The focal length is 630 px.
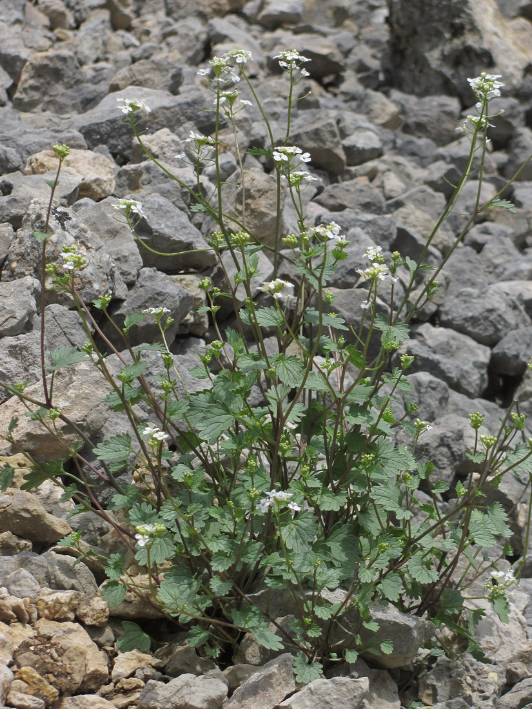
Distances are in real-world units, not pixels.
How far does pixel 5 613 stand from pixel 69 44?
840 centimetres

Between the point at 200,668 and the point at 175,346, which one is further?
the point at 175,346

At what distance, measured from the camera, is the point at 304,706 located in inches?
97.0

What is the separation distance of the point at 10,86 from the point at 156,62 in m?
1.87

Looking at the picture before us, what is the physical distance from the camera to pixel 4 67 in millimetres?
7703

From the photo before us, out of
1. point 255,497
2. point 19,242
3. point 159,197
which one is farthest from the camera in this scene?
point 159,197

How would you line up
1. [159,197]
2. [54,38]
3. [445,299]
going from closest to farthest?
[159,197], [445,299], [54,38]

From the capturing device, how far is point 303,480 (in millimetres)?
2863

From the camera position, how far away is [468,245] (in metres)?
7.01

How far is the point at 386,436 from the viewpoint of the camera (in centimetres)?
339

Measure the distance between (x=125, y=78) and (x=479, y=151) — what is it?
4.89 meters

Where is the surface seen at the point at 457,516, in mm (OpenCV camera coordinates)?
(1188, 1006, 3891)

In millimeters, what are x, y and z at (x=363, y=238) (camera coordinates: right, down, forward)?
(844, -1009, 5434)

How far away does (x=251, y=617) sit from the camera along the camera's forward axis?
268 cm

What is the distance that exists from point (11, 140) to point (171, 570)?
427cm

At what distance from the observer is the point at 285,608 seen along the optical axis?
3.02m

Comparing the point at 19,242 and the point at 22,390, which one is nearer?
the point at 22,390

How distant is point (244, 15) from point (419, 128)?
13.7ft

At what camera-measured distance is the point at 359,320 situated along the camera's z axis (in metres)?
4.74

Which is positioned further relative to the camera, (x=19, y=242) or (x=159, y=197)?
(x=159, y=197)

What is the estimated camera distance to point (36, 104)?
7383 mm

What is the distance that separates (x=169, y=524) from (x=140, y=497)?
1.30 ft

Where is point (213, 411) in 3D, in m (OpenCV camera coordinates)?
(-0.22, 0.25, 2.70)
